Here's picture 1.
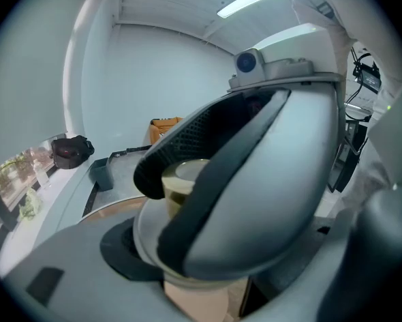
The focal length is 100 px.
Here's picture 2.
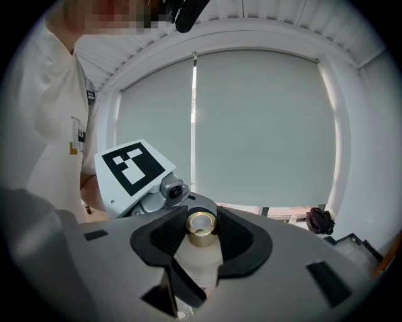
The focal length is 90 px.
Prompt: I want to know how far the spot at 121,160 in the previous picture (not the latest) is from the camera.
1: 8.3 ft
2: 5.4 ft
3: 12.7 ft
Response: 2

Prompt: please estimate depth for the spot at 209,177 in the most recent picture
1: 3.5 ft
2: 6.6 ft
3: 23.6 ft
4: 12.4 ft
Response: 1

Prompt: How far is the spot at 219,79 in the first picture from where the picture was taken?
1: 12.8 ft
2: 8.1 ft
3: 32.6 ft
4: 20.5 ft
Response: 2

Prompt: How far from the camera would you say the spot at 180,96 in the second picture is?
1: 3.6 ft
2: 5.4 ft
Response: 1

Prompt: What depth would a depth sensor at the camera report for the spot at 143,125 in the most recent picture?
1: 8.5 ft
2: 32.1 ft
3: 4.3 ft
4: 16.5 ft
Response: 3

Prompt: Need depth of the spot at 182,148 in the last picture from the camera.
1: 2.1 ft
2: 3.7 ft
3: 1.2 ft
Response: 2

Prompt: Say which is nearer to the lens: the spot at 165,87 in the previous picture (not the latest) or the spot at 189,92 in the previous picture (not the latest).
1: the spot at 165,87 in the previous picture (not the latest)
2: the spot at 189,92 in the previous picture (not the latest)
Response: 1

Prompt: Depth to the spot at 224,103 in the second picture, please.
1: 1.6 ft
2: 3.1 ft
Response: 2

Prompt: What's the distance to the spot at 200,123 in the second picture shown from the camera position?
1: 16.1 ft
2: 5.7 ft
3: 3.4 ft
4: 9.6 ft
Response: 3

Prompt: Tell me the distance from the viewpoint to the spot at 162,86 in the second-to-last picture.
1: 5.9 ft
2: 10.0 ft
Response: 1

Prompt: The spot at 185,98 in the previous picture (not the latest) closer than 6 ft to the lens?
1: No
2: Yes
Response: 1

